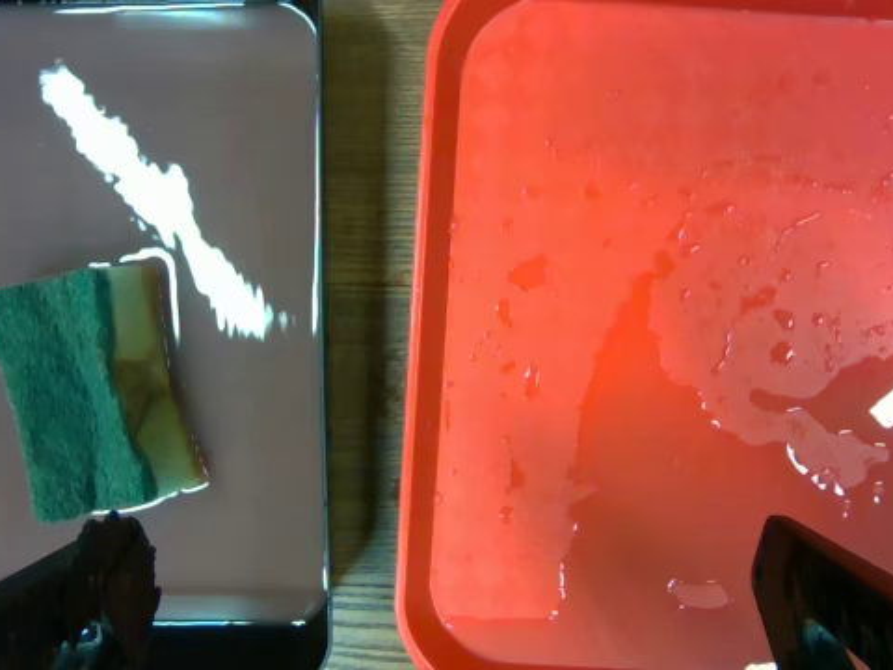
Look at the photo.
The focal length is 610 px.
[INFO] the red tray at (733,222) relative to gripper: 4 inches right / 0 inches up / 7 inches forward
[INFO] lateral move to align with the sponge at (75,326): 5 inches left
